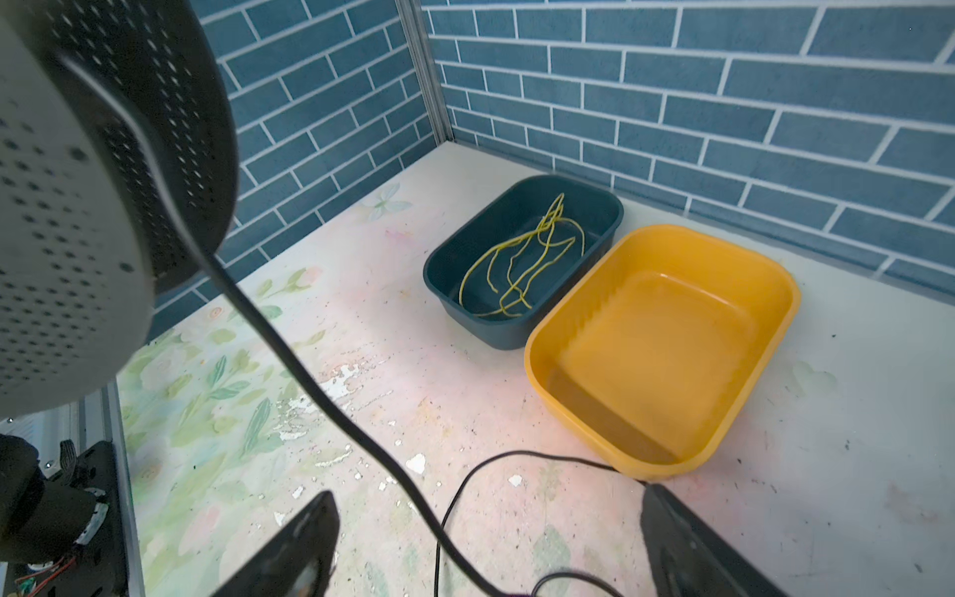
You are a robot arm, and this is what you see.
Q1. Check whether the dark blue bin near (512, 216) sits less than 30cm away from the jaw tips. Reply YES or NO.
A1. NO.

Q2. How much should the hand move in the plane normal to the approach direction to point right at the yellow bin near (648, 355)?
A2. Right: 17.4cm, down: 11.0cm.

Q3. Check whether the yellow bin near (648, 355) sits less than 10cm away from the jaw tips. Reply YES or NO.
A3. NO.

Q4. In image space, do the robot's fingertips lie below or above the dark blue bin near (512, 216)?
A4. Below.

